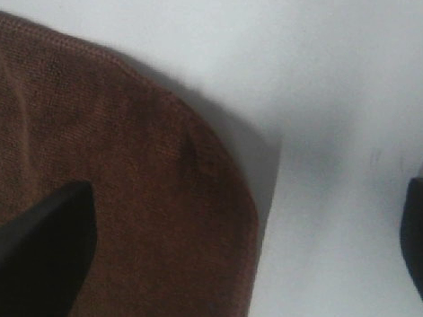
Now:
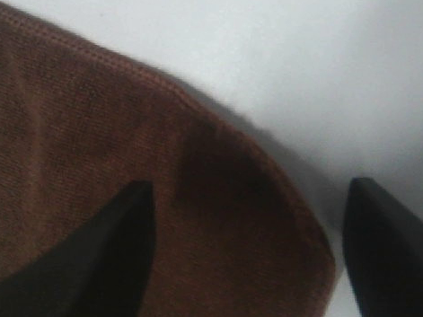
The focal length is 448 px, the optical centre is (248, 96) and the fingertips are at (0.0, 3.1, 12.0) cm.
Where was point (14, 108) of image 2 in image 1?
[7, 93]
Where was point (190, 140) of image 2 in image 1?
[136, 105]
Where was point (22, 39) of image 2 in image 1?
[4, 34]
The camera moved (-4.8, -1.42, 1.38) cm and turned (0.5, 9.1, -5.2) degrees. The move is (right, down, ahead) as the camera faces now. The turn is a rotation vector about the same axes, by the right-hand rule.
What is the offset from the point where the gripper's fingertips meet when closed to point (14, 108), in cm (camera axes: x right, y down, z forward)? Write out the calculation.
Same point in image 1: (7, 93)
Lens distortion: small
Without the rotation = (7, 93) rotated by (-0.5, -9.1, 5.2) degrees = (-93, 69)
Parallax in x = -93 − 14 = -107 px
Pixels from centre = -93 − 248 = -341 px
Depth = (focal length × move right − pixels from centre × move ahead) ÷ parallax = (448 × (-4.8) − (-341) × 1.38) ÷ (-107) = (-2150.4 − (-470.58)) ÷ (-107) = -1679.82 ÷ (-107) = 15.7 cm
Right of the camera = (x − centre x) × depth ÷ focal length = (14 − 248) × 15.7 ÷ 448 = -8.2 cm
Down from the camera = (y − centre y) × depth ÷ focal length = (108 − 96) × 15.7 ÷ 448 = 0.4 cm
Offset = (right, down, depth) − fingertips = (-8.2, 0.4, 15.7) − (0.0, 3.1, 12.0) = (-8.2, -2.7, 3.7) cm
Would the fingertips close on that exact spot? no
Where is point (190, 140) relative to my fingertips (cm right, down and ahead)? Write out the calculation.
Same point in image 1: (136, 105)
Lens distortion: small
Without the rotation = (136, 105) rotated by (-0.5, -9.1, 5.2) degrees = (56, 95)
Parallax in x = 56 − 190 = -134 px
Pixels from centre = 56 − 248 = -192 px
Depth = (focal length × move right − pixels from centre × move ahead) ÷ parallax = (448 × (-4.8) − (-192) × 1.38) ÷ (-134) = (-2150.4 − (-264.96)) ÷ (-134) = -1885.44 ÷ (-134) = 14.1 cm
Right of the camera = (x − centre x) × depth ÷ focal length = (190 − 248) × 14.1 ÷ 448 = -1.8 cm
Down from the camera = (y − centre y) × depth ÷ focal length = (140 − 96) × 14.1 ÷ 448 = 1.4 cm
Offset = (right, down, depth) − fingertips = (-1.8, 1.4, 14.1) − (0.0, 3.1, 12.0) = (-1.8, -1.7, 2.1) cm
Would the fingertips close on that exact spot? no
